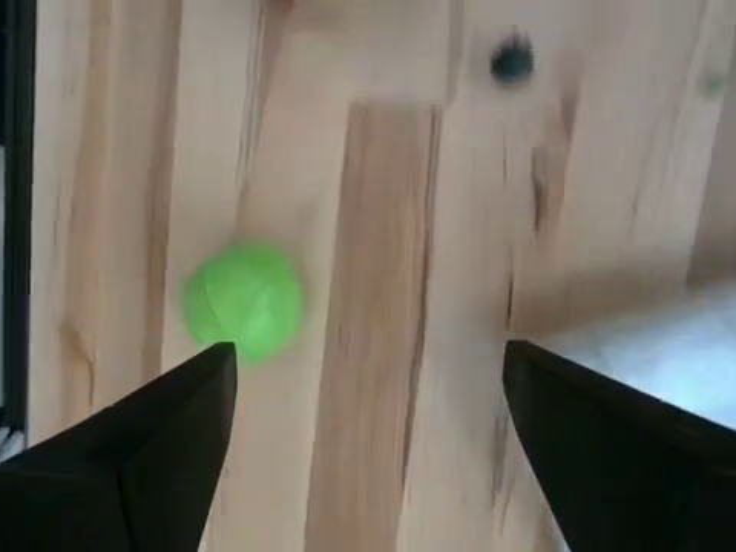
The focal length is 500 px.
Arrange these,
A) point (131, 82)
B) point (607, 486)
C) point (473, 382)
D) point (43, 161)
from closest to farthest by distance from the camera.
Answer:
point (607, 486) → point (473, 382) → point (131, 82) → point (43, 161)

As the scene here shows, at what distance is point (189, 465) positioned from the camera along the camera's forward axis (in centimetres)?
7.8

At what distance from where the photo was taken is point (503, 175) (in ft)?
0.65

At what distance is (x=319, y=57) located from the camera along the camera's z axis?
0.21m

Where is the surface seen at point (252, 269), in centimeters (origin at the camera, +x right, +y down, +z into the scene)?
(-4.6, -0.3, 19.3)

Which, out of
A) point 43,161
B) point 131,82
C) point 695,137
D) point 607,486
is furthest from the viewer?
point 43,161

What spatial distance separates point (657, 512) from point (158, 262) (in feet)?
0.77

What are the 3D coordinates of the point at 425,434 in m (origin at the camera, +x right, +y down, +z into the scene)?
(0.024, 0.068, 0.217)

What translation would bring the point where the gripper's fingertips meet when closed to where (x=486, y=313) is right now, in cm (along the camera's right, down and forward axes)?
(4.6, -0.4, 9.7)

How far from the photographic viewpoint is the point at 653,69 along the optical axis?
182 millimetres

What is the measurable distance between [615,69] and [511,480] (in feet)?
0.54

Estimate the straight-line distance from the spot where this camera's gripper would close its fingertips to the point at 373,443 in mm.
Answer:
127

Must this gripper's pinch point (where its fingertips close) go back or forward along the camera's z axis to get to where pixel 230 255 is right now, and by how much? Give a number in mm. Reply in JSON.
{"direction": "forward", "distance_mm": 87}

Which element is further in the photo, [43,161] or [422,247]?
[43,161]

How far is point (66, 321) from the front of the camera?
0.27 meters

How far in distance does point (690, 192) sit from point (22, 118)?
323mm

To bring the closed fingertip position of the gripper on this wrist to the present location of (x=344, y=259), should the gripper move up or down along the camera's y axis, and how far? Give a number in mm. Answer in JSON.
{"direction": "up", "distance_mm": 26}

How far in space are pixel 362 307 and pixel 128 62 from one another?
17.1cm

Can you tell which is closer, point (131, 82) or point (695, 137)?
point (695, 137)

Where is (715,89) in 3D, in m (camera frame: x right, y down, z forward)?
(0.117, -0.063, 0.178)

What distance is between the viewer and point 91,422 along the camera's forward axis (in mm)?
66

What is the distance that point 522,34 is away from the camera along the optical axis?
7.55 inches

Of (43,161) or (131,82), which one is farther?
(43,161)

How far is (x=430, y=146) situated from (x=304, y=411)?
13.2 centimetres

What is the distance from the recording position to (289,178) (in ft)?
0.73

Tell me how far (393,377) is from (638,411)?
0.15 metres

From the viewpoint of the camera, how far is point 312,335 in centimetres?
22.8
